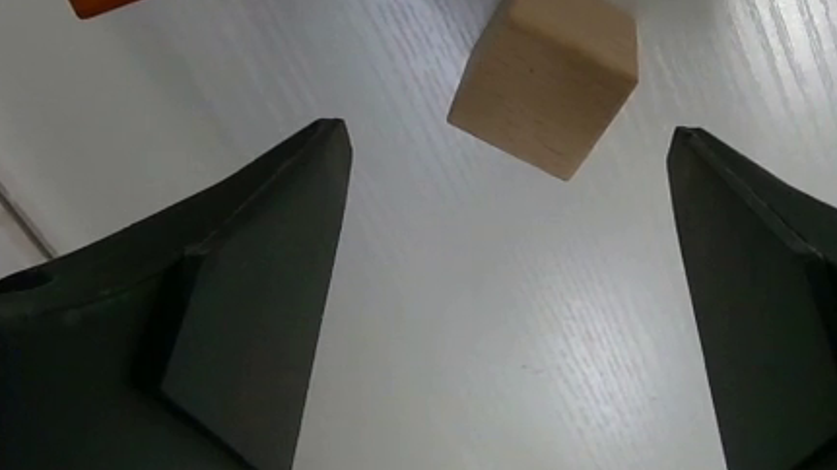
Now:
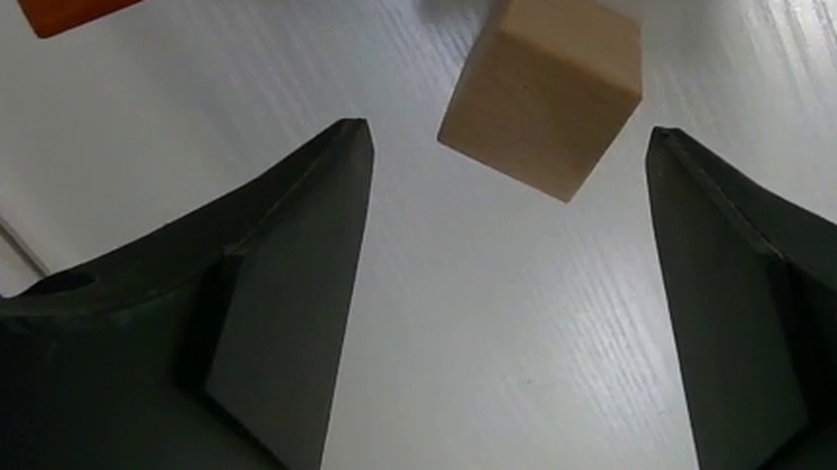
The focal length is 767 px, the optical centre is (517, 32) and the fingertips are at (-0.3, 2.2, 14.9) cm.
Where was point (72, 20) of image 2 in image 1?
[112, 2]
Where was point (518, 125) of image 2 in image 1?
[523, 105]
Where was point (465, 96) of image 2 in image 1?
[474, 79]
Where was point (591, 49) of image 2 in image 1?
[591, 37]
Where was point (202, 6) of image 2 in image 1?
out of view
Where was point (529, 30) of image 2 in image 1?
[535, 19]
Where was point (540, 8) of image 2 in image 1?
[545, 0]
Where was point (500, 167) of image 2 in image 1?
[504, 147]
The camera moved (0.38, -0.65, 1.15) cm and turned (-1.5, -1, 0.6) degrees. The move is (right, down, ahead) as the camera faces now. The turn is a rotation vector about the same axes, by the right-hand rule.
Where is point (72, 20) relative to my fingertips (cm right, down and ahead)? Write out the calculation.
Match in image 1: (112, 2)
Lens distortion: small
Without the rotation = (112, 2) rotated by (1.5, 1, -0.6) degrees = (128, -14)
Parallax in x = 128 − 72 = 56 px
Pixels from centre = 128 − 517 = -389 px
Depth = (focal length × move right − pixels from centre × move ahead) / parallax = (767 × 0.38 − (-389) × 1.15) / 56 = (291.46 − (-447.35)) / 56 = 738.81 / 56 = 13.2 cm
Right of the camera = (x − centre x) × depth / focal length = (72 − 517) × 13.2 / 767 = -7.7 cm
Down from the camera = (y − centre y) × depth / focal length = (20 − 32) × 13.2 / 767 = -0.2 cm
From the fingertips = (right, down, depth) − fingertips = (-7.7, -0.2, 13.2) − (-0.3, 2.2, 14.9) = (-7.4, -2.4, -1.7) cm
Is that point where the fingertips would close? no
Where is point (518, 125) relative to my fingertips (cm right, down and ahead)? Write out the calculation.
Match in image 1: (523, 105)
Lens distortion: small
Without the rotation = (523, 105) rotated by (1.5, 1, -0.6) degrees = (537, 85)
Parallax in y = 85 − 125 = -40 px
Pixels from centre = 85 − 32 = 53 px
Depth = (focal length × move down − pixels from centre × move ahead) / parallax = (767 × (-0.65) − 53 × 1.15) / (-40) = (-498.55 − 60.95) / (-40) = -559.5 / (-40) = 14.0 cm
Right of the camera = (x − centre x) × depth / focal length = (518 − 517) × 14.0 / 767 = 0.0 cm
Down from the camera = (y − centre y) × depth / focal length = (125 − 32) × 14.0 / 767 = 1.7 cm
From the fingertips = (right, down, depth) − fingertips = (0.0, 1.7, 14.0) − (-0.3, 2.2, 14.9) = (0.3, -0.5, -0.9) cm
Is that point where the fingertips would close? yes
